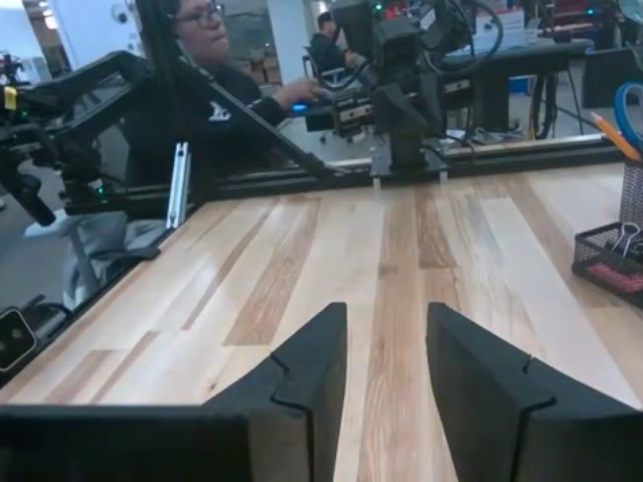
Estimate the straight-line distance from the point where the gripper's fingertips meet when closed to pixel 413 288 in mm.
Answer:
322

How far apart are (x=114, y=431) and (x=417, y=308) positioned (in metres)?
0.371

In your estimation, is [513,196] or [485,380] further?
[513,196]

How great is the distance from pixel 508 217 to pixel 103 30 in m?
3.572

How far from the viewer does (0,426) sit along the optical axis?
0.037 metres

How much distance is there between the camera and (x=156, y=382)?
1.190 feet

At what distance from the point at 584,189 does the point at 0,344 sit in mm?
676

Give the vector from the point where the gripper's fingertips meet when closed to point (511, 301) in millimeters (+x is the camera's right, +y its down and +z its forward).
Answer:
(152, 35, 267)

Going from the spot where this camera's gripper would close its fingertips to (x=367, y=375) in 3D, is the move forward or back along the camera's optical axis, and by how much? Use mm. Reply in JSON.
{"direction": "forward", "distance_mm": 218}

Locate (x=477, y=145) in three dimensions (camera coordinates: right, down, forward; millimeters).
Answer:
(279, -171, 761)

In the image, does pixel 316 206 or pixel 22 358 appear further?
pixel 316 206

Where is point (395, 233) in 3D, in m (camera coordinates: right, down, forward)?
(0.094, -0.009, 0.540)

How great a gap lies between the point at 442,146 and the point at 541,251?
0.356 meters

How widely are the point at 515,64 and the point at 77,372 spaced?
1.080 meters

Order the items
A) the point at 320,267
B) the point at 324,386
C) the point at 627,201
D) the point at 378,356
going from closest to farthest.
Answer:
the point at 324,386 → the point at 378,356 → the point at 627,201 → the point at 320,267

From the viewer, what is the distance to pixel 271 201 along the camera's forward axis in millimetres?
732

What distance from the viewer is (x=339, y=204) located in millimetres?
666

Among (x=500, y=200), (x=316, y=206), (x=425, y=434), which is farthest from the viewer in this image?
(x=316, y=206)

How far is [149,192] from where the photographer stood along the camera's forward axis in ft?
2.581

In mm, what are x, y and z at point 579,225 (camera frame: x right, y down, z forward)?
(294, -17, 477)

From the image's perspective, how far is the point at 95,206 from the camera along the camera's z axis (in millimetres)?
794

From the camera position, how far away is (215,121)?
75.2cm

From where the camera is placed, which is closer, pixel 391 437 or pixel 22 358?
pixel 391 437

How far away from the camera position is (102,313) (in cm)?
48.3

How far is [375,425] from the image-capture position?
11.16 inches

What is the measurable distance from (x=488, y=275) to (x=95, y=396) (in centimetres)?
36.4

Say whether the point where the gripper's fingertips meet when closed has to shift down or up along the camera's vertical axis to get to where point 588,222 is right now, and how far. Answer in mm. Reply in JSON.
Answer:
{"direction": "up", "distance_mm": 40}
